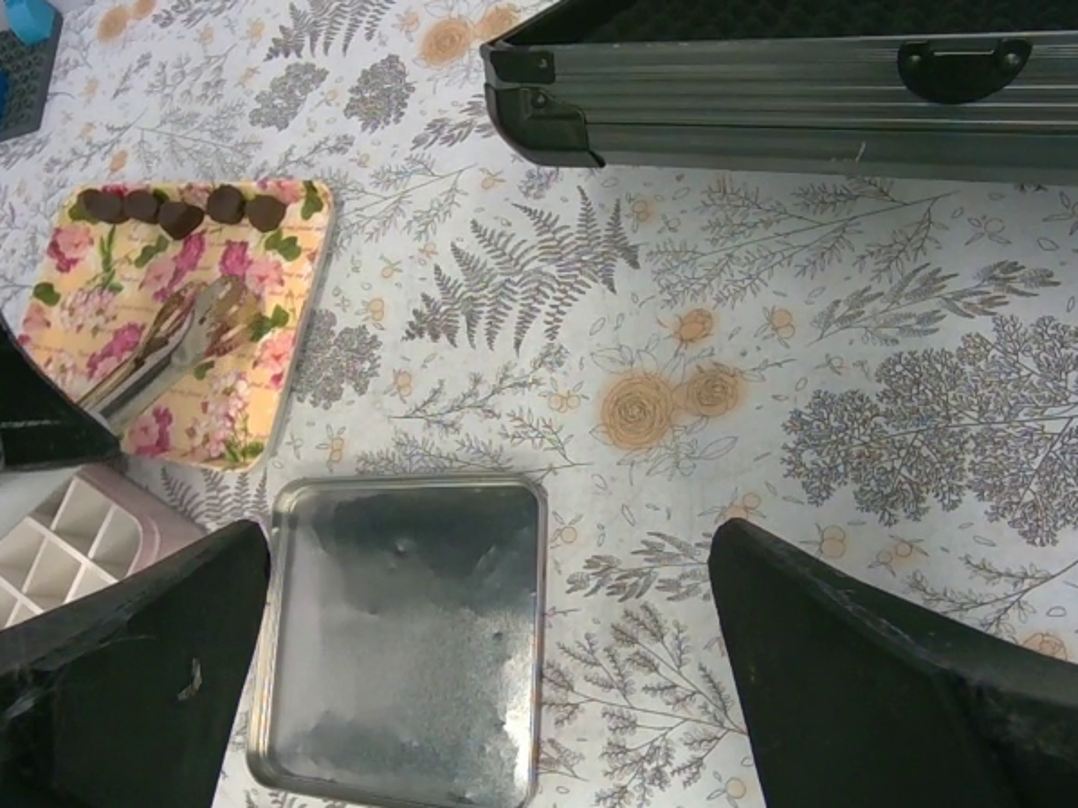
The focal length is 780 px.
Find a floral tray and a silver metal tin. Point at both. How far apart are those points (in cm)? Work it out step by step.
Floral tray: at (116, 269), depth ≈ 63.7 cm
Silver metal tin: at (402, 635), depth ≈ 45.7 cm
Offset across the image ≈ 36.2 cm
Depth offset = 63.7 - 45.7 = 18.0 cm
Distance = √(offset across the image² + depth offset²) = √(36.2² + 18.0²) = 40.4 cm
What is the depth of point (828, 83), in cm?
24.8
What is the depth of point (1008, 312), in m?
0.367
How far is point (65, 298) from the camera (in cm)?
65.6
